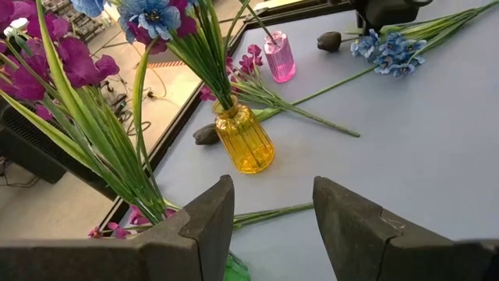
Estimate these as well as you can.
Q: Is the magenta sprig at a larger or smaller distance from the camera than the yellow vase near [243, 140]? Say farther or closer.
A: farther
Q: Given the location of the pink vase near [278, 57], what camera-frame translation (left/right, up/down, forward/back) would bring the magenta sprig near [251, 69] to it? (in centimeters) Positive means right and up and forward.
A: [5.0, 0.6, -6.0]
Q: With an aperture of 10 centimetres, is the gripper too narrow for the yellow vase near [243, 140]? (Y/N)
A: N
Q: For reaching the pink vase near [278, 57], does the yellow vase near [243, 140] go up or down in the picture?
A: up
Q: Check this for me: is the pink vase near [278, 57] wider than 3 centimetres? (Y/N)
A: Y
